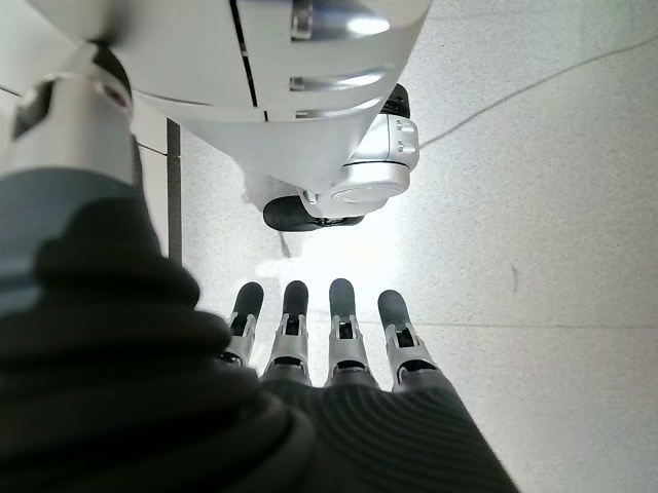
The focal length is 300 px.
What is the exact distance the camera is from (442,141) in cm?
50.3

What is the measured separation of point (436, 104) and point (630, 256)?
1.373 ft

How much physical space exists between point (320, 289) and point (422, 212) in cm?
21.6

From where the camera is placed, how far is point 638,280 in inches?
19.61

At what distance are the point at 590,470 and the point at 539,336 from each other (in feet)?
0.863

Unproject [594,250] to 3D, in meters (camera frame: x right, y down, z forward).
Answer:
(0.492, 0.002, 0.500)

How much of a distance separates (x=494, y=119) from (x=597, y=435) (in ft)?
1.884

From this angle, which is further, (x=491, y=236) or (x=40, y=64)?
(x=491, y=236)

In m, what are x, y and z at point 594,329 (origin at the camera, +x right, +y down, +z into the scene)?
(0.497, 0.136, 0.504)

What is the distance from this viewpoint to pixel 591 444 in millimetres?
505

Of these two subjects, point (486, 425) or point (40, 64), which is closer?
point (40, 64)

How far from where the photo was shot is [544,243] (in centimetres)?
50.4

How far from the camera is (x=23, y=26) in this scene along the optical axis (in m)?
0.225

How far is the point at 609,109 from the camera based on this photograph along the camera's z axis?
48.5cm

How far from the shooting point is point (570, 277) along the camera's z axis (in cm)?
50.3

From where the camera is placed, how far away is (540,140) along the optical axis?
496 mm

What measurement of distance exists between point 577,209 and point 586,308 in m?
0.169

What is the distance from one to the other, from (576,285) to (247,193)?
581mm

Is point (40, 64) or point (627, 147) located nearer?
point (40, 64)

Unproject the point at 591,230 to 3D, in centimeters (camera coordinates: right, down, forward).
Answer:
(48.5, -3.1, 49.9)

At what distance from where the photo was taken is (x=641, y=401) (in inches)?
19.73
